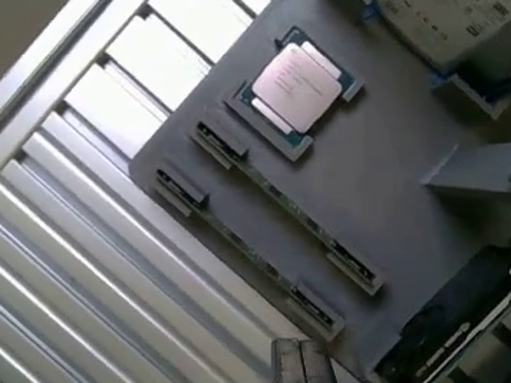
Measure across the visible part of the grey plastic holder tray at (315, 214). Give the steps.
Physical span ≈ 17.2 cm
Opposite edges: (245, 279), (432, 72)
Apparent span = sqrt((432 - 245)^2 + (279 - 72)^2) = 279 px
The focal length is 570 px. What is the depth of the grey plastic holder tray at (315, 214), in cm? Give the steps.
Depth = focal length * physical span / apparent span = 570 * 17.2 / 279 = 35.1 cm
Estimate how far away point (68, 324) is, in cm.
36.2
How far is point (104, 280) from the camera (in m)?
0.361
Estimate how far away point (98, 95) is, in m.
0.356
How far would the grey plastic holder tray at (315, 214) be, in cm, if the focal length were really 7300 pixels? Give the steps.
Depth = focal length * physical span / apparent span = 7300 * 17.2 / 279 = 450.0 cm
